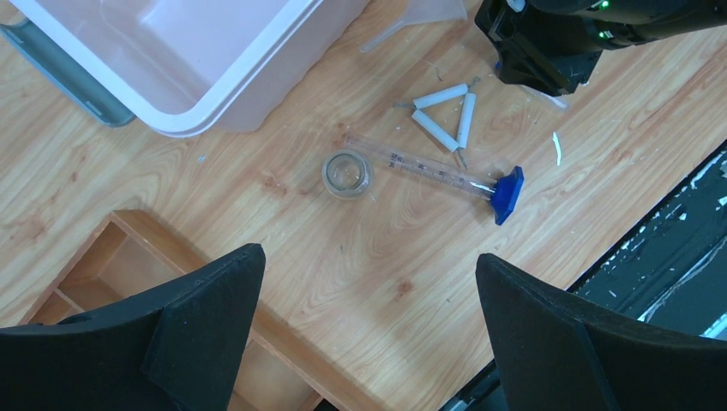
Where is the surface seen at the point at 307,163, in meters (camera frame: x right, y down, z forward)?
(-0.064, -0.046, 0.377)

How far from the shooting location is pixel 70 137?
1.250ft

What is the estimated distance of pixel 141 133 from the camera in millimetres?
379

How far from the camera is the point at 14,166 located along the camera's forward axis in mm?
382

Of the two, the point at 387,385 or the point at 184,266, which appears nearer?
the point at 184,266

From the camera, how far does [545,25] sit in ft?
0.800

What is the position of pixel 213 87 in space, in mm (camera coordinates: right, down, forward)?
(-98, -76, 231)

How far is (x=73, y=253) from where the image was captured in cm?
38.3

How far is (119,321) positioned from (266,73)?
23.7 centimetres

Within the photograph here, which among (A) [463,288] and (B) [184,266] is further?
(A) [463,288]

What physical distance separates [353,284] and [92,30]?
30.3 cm

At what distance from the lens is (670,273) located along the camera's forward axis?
1.207 ft

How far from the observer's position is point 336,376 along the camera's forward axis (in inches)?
14.45

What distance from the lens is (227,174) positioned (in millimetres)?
379

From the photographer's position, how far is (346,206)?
377 mm

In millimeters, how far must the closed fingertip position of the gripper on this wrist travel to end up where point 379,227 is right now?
227

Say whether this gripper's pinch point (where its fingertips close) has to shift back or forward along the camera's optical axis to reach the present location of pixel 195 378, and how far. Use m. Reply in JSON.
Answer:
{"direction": "back", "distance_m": 0.055}

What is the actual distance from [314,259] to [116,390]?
314mm

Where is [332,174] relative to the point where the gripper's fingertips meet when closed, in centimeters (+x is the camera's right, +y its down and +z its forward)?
(-3.0, -4.7, 15.1)

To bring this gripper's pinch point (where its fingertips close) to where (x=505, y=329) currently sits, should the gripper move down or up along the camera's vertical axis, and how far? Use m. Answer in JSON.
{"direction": "down", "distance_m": 0.019}

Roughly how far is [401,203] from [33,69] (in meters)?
0.407

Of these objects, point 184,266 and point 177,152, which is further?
point 177,152

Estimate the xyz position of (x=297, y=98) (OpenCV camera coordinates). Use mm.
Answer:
(-74, -112, 376)

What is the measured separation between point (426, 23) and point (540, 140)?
165 millimetres

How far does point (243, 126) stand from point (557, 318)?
1.010 ft
